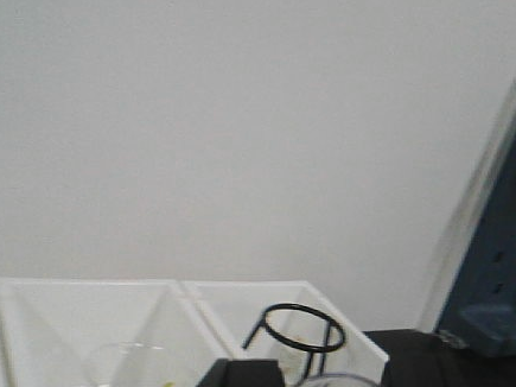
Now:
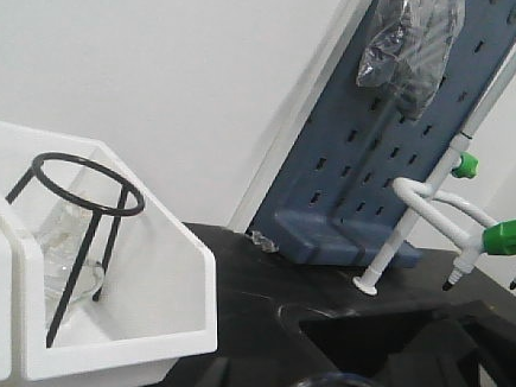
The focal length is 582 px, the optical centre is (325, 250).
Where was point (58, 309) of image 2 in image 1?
out of view
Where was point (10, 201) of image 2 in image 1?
[244, 348]
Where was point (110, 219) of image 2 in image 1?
[320, 355]
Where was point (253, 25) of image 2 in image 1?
[418, 152]
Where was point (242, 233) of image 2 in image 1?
[431, 332]
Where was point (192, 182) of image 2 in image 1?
[381, 293]
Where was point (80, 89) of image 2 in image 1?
[284, 238]
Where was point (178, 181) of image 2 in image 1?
[369, 294]
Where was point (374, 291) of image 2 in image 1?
out of view
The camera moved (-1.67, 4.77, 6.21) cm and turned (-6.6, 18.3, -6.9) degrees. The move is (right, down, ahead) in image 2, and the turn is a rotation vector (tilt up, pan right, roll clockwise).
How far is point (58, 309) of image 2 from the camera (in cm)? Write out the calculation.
In image 1: out of view, so can't triangulate
Depth ≈ 40.9 cm
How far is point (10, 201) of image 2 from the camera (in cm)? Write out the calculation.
In image 1: (244, 348)
Lens distortion: small
Without the rotation = (244, 348) rotated by (6.6, -18.3, 6.9) degrees = (32, 263)
Disparity in y = 263 - 201 = 62 px
Pixels from centre = 263 - 250 = 13 px
Depth = (focal length × move down - pixels from centre × move ahead) / disparity = (582 × 4.77 - 13 × 6.21) / 62 = (2776.14 - 80.73) / 62 = 2695.41 / 62 = 43.5 cm
